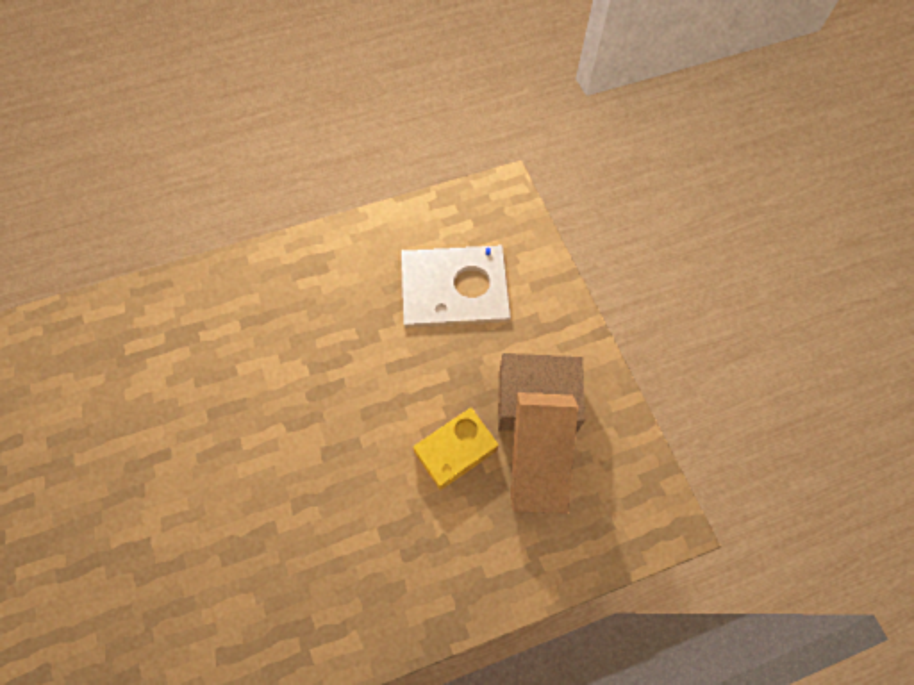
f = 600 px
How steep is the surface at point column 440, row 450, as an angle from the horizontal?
0°
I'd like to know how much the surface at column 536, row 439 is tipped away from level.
37°
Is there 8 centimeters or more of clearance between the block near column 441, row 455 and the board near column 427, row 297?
yes
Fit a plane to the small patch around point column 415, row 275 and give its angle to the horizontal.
0°
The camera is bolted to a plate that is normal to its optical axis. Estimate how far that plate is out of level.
24°
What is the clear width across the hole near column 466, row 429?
3 centimeters
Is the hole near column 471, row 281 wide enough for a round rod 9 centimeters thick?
no
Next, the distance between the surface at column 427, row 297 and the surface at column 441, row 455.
23 centimeters
